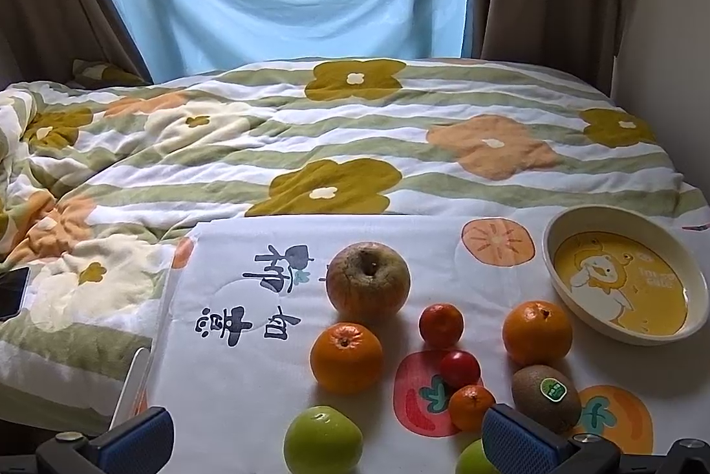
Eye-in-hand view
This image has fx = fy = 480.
### To touch the brownish apple at column 366, row 280 and then the phone, should the gripper travel to the left or right?
Left.

### If the green apple at column 323, row 440 were nudged slightly to the left from the camera's view, would the green apple at column 323, row 440 and the phone end up further apart or closer together?
Closer together.

### After applying np.flipud to the image, which would appear lower, the phone or the green apple at column 323, row 440?
The phone.

### If depth keying removed only the more distant of the phone and the green apple at column 323, row 440, would the green apple at column 323, row 440 stay in the picture?
Yes.

### Reading the picture upward from its lower edge, which comes last, the green apple at column 323, row 440 or the phone?
The phone.

